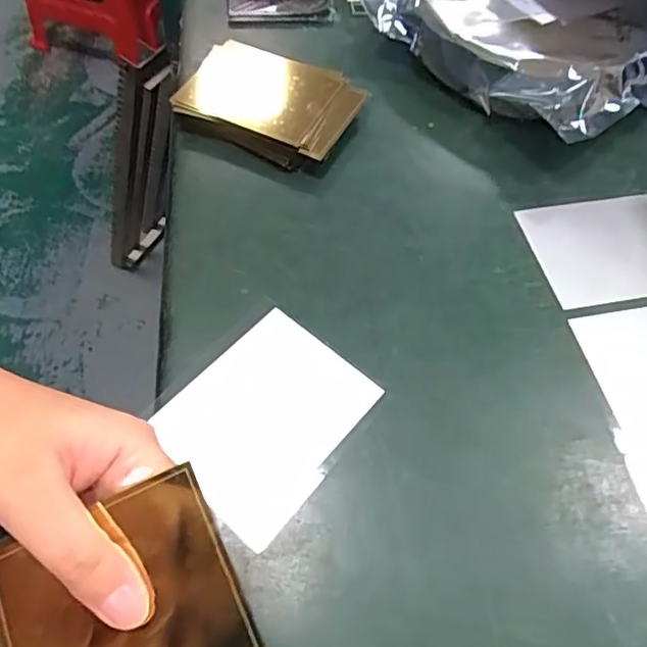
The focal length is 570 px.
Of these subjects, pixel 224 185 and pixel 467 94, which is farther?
pixel 467 94

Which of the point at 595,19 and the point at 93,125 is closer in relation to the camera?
the point at 595,19

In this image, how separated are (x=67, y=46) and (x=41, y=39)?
95 mm

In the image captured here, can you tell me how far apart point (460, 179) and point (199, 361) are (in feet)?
0.687

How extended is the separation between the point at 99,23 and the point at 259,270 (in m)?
1.543

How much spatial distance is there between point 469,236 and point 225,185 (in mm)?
162

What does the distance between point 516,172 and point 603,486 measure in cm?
21.4

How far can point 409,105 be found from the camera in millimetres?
436

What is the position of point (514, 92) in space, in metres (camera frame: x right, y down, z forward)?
(0.135, -0.163, 0.405)

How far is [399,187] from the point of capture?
0.376m

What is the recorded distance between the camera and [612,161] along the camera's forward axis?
0.408 metres

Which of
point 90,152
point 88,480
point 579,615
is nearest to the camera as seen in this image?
point 88,480

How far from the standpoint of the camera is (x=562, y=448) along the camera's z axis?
0.958ft

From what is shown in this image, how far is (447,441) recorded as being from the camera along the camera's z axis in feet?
0.965

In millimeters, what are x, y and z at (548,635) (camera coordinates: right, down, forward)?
(96, 133, 245)

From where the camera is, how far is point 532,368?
0.318m

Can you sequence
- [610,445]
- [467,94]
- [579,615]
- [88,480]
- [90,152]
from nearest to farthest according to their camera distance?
[88,480] < [579,615] < [610,445] < [467,94] < [90,152]

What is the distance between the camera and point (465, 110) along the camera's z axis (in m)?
0.429

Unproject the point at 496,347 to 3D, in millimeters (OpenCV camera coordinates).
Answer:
(98, 14, 325)

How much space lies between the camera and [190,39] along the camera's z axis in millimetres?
471

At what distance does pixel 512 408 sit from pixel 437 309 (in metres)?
0.070

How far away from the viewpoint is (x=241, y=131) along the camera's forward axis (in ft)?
1.285

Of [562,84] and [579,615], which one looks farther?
[562,84]
